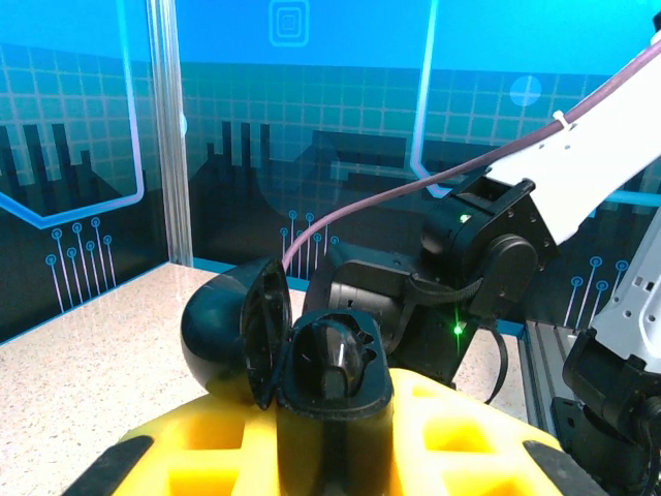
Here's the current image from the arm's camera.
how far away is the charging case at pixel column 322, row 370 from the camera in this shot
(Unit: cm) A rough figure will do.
about 6cm

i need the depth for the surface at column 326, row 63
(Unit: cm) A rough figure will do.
about 69cm

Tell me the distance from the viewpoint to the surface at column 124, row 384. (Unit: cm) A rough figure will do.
about 50cm

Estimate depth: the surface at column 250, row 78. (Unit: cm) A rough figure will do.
about 75cm

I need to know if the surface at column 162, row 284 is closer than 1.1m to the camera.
yes

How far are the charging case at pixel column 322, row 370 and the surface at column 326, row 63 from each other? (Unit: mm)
about 711mm

